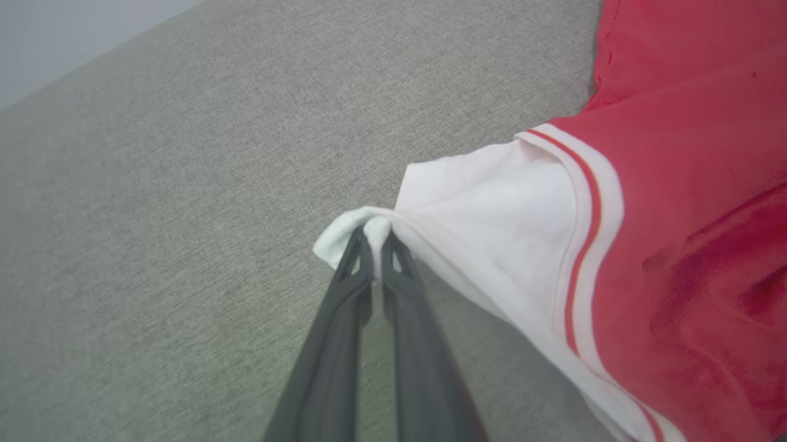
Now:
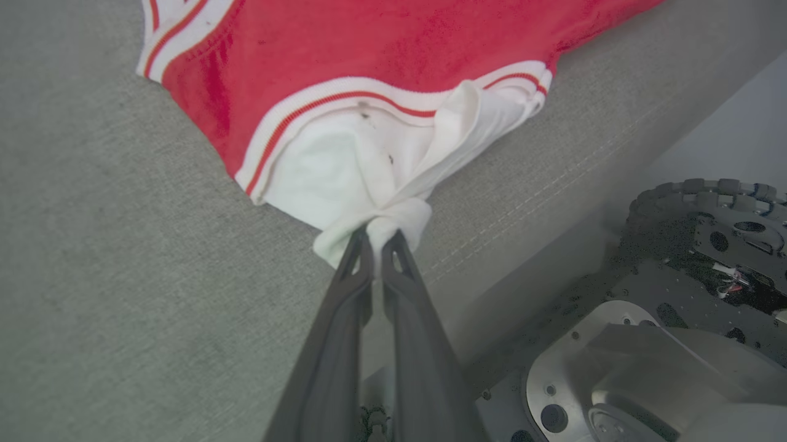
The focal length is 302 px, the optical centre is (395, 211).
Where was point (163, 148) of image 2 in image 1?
[240, 404]
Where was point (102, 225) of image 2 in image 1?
out of view
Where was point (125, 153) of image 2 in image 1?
[195, 407]
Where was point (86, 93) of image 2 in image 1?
[152, 314]
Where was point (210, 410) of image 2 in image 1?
out of view
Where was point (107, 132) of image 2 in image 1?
[175, 374]
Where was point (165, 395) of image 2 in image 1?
out of view
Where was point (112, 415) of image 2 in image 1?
out of view
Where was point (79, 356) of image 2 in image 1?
out of view
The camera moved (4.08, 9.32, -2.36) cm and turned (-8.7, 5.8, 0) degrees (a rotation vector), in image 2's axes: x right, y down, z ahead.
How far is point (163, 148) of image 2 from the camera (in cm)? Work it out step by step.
Match in image 1: (240, 404)
Lens distortion: small
Without the rotation = (240, 404) rotated by (8.7, -5.8, 0) degrees = (214, 353)
Parallax in y = 353 - 148 = 205 px
Pixels from centre = 353 - 211 = 142 px
Depth = (focal length × move down - pixels from centre × move ahead) / parallax = (302 × 9.32 - 142 × (-2.36)) / 205 = (2814.64 - (-335.12)) / 205 = 3149.76 / 205 = 15.4 cm
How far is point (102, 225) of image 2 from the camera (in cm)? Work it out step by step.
Match in image 1: out of view, so can't triangulate
Depth ≈ 13.9 cm
